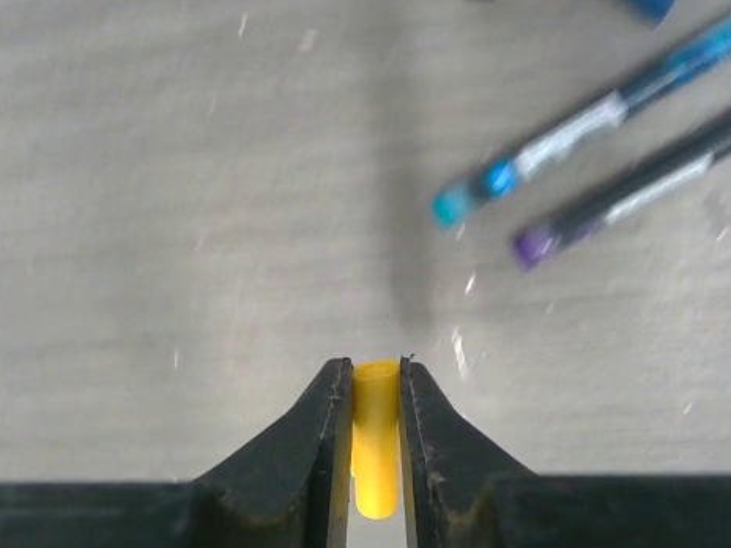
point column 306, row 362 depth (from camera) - 22.0 cm.
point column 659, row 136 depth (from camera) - 17.5 cm.
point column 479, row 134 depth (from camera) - 18.6 cm.
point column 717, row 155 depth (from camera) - 17.1 cm.
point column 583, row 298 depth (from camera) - 19.3 cm.
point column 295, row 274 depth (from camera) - 21.1 cm.
